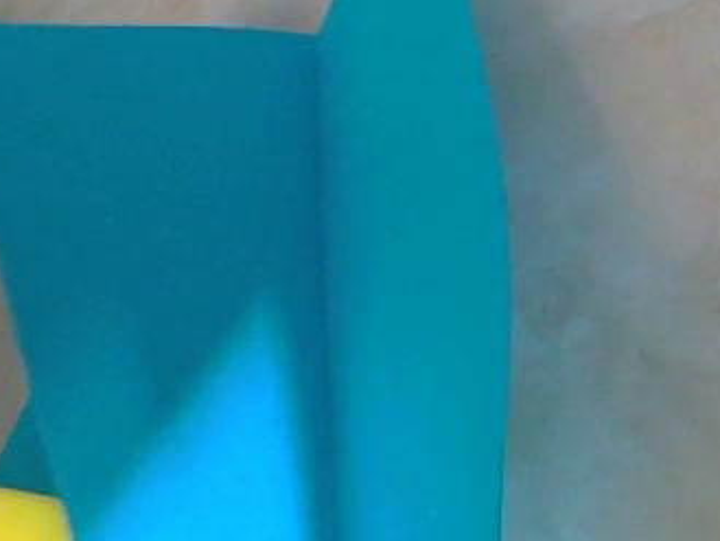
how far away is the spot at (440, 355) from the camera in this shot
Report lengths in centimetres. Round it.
Depth: 12 cm.
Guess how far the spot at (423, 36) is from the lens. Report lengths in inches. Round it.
The spot at (423, 36) sits about 5 in away.
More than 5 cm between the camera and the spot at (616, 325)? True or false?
true
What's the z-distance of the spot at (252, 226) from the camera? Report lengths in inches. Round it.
I'd say 5 in.
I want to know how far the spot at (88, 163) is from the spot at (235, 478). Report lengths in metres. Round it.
The distance is about 0.05 m.
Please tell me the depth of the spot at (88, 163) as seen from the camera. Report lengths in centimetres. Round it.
That's 13 cm.
